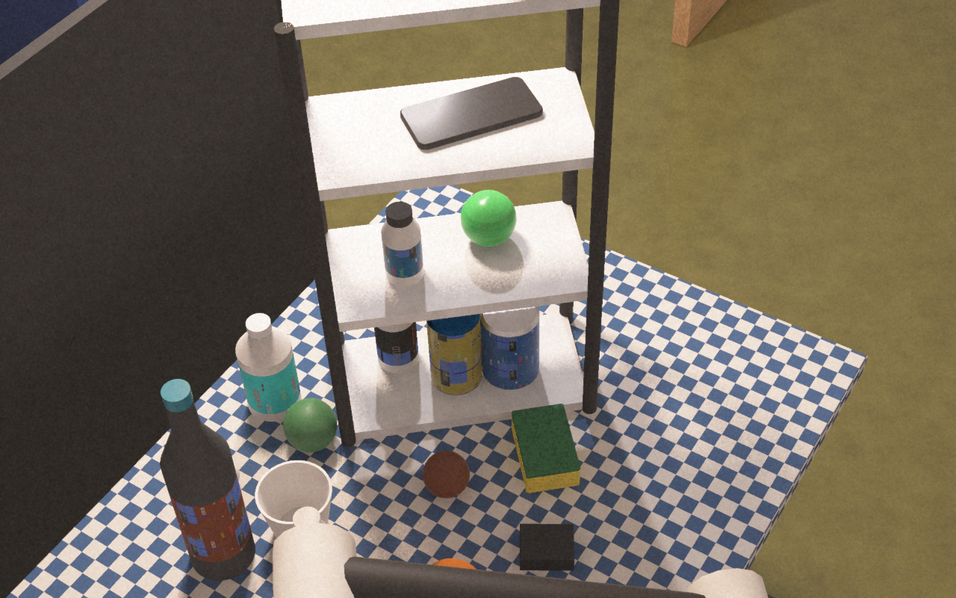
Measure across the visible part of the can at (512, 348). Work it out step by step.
True span ~ 7.1 cm
Endpoints: (481, 348), (538, 348)
Span in the image = 538 - 481 = 57 px
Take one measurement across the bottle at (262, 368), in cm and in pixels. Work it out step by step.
True span ~ 6.6 cm
Endpoints: (241, 373), (294, 361)
Span in the image = sqrt((294 - 241)**2 + (373 - 361)**2) = 54 px
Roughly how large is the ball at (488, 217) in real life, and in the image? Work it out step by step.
True span ~ 6.5 cm
Endpoints: (463, 205), (513, 230)
Span in the image = sqrt((513 - 463)**2 + (230 - 205)**2) = 56 px
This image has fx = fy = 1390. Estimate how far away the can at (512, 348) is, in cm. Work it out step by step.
Distance = focal length * true span / span in the image = 1390 * 7.1 / 57 = 173.1 cm
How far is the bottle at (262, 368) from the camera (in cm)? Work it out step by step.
Distance = focal length * true span / span in the image = 1390 * 6.6 / 54 = 169.9 cm
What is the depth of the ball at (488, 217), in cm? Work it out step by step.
Distance = focal length * true span / span in the image = 1390 * 6.5 / 56 = 161.3 cm
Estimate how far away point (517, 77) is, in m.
1.54
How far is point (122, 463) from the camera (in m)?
2.09
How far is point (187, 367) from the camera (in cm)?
214.7
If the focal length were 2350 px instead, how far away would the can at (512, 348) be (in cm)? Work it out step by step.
Distance = focal length * true span / span in the image = 2350 * 7.1 / 57 = 292.7 cm
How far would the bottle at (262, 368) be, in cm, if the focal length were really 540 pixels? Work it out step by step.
Distance = focal length * true span / span in the image = 540 * 6.6 / 54 = 66.0 cm
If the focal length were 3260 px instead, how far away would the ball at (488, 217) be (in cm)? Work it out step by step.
Distance = focal length * true span / span in the image = 3260 * 6.5 / 56 = 378.4 cm
